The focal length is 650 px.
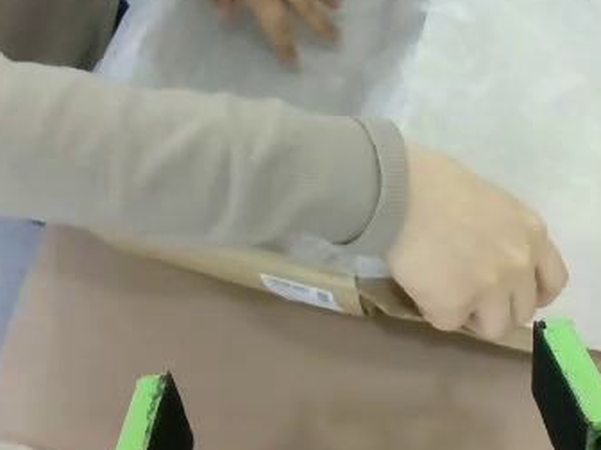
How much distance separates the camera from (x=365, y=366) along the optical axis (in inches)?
19.19

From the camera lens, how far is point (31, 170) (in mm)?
300

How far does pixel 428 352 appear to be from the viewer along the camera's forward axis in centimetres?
48.3

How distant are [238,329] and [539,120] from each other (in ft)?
0.923

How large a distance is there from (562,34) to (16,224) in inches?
61.90

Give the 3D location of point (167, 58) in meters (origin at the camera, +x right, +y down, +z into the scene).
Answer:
(-0.107, -0.132, 0.500)

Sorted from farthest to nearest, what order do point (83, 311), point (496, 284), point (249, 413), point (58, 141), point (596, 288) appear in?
1. point (83, 311)
2. point (249, 413)
3. point (596, 288)
4. point (496, 284)
5. point (58, 141)

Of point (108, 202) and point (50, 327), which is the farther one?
point (50, 327)

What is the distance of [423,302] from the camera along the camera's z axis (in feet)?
1.148

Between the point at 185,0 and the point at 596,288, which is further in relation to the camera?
the point at 185,0

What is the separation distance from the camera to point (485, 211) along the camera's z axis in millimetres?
343

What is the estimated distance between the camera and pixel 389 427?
0.471m

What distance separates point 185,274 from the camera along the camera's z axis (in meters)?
0.532

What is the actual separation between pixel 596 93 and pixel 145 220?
372 mm

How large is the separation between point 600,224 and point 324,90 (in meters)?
0.259

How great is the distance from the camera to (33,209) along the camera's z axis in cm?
31.7

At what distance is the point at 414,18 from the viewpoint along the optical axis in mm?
439

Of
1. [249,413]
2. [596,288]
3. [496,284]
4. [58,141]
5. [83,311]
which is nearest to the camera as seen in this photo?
[58,141]

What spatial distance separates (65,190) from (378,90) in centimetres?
22.9

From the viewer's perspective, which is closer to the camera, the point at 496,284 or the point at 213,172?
the point at 213,172

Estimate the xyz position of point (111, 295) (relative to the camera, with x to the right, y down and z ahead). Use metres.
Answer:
(-0.160, 0.062, 0.537)

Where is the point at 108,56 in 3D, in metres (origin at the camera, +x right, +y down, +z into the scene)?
(-0.150, -0.129, 0.478)

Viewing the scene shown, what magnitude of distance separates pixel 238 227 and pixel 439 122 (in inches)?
6.58
